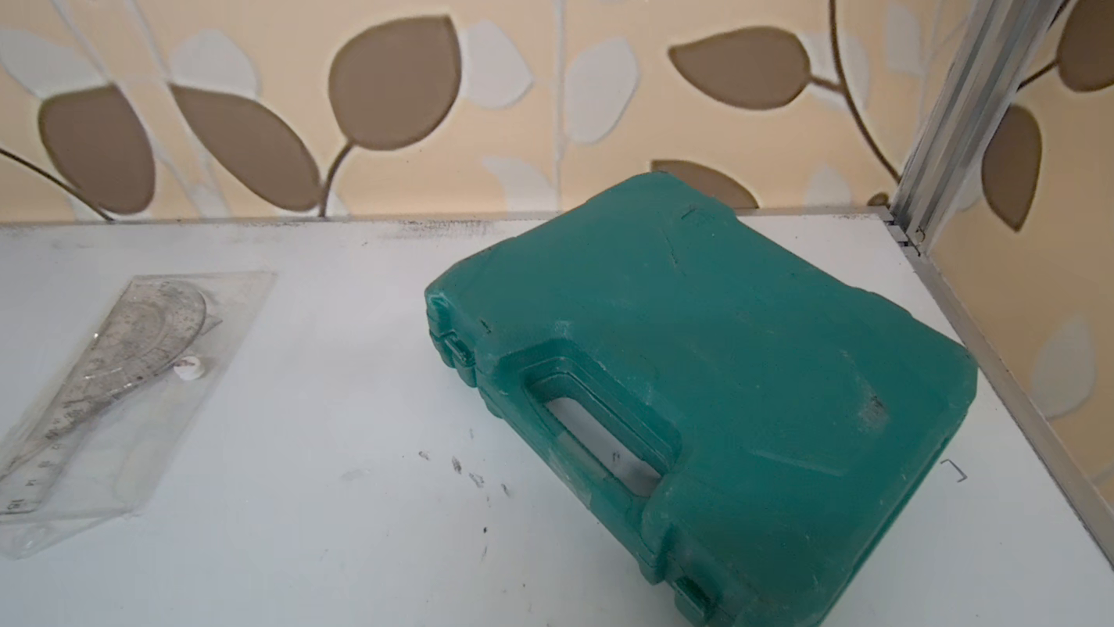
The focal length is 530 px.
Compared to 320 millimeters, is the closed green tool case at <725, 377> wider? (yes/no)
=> No
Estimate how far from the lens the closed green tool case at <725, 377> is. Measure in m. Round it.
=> Approx. 0.25 meters
